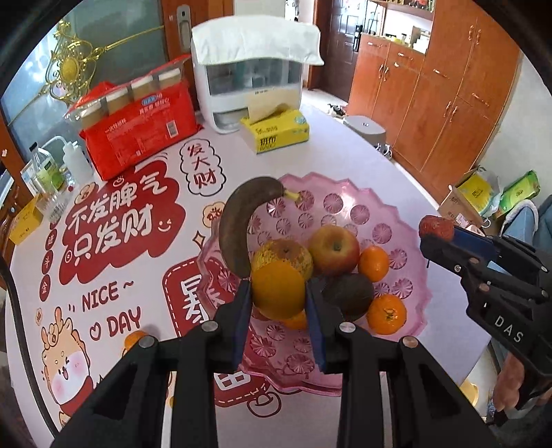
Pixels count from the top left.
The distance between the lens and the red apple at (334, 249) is 24.7 centimetres.
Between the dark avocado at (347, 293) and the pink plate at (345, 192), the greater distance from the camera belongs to the pink plate.
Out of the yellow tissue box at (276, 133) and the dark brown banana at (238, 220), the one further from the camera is the yellow tissue box.
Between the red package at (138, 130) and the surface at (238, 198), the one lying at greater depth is the red package at (138, 130).
